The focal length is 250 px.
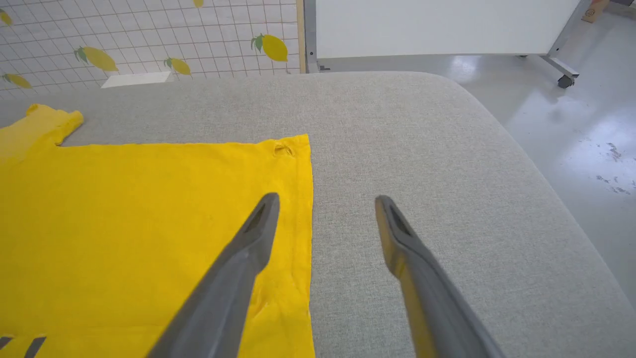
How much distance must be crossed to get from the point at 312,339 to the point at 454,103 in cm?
38.7

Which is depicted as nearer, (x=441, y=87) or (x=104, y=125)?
(x=104, y=125)

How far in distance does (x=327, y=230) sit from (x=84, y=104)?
16.42 inches

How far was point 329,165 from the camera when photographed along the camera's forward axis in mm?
282

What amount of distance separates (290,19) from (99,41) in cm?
62.5

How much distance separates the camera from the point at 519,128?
913 millimetres

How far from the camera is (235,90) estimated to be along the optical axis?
385 mm

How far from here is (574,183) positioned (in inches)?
29.67

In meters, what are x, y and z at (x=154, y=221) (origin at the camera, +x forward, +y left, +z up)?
(0.228, 0.154, -0.039)

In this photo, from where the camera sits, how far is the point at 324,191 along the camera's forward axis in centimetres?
25.8

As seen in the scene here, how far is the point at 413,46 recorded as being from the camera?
1.07 meters

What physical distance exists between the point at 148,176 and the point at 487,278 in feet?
1.14

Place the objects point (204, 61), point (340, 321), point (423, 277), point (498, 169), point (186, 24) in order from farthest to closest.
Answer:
point (204, 61) > point (186, 24) > point (498, 169) > point (340, 321) > point (423, 277)

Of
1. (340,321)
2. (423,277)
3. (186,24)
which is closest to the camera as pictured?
(423,277)

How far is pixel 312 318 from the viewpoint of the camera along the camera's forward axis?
7.49 inches

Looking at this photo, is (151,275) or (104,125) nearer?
(151,275)

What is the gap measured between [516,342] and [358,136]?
248mm

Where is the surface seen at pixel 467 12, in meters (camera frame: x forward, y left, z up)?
(0.974, -0.608, 0.683)

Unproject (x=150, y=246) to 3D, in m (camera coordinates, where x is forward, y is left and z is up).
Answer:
(0.213, 0.148, -0.059)

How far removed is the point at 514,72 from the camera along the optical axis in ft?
3.81

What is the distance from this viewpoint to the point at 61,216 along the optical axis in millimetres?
228

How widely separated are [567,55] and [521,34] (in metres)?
0.52

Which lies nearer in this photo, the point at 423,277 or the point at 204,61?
the point at 423,277
